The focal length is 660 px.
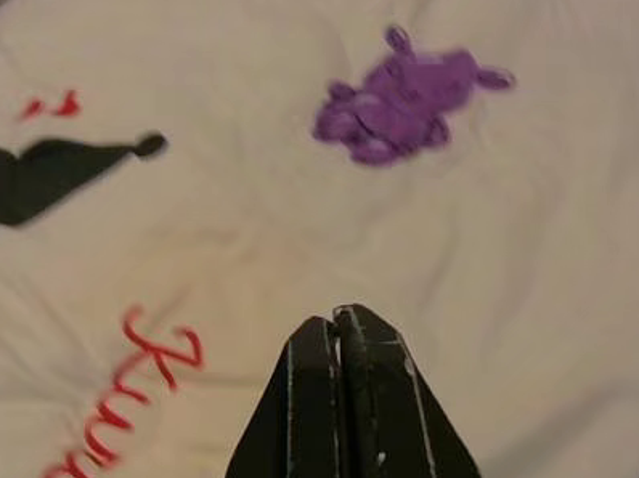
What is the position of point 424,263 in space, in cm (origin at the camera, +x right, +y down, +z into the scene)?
(4.6, 1.2, 29.3)

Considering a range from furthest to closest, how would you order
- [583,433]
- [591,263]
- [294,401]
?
[591,263] → [583,433] → [294,401]

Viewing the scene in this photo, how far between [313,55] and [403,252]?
15.9 cm

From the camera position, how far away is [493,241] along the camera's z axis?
297 mm

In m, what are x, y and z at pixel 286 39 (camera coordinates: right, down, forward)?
(-0.021, -0.123, 0.408)

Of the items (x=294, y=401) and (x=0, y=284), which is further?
(x=0, y=284)

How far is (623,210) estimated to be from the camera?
11.79 inches

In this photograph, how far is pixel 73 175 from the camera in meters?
0.343

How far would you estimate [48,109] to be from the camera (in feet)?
1.274

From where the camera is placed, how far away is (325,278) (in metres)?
0.292

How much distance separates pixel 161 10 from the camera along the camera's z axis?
43.8cm

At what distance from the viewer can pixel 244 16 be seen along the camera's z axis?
0.425 meters

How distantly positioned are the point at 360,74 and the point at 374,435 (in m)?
0.334

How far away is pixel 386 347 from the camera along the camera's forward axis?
85 mm

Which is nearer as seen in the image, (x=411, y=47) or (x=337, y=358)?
(x=337, y=358)

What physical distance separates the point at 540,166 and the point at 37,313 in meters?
0.249

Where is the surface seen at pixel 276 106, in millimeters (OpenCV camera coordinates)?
(-24, -74, 371)

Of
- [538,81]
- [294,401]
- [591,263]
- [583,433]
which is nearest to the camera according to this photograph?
[294,401]

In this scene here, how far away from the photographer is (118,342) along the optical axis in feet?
0.922

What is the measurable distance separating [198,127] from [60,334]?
0.137 metres

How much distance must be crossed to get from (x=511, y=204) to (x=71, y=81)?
272 millimetres

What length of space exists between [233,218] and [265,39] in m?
0.147

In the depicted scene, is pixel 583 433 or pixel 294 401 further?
pixel 583 433
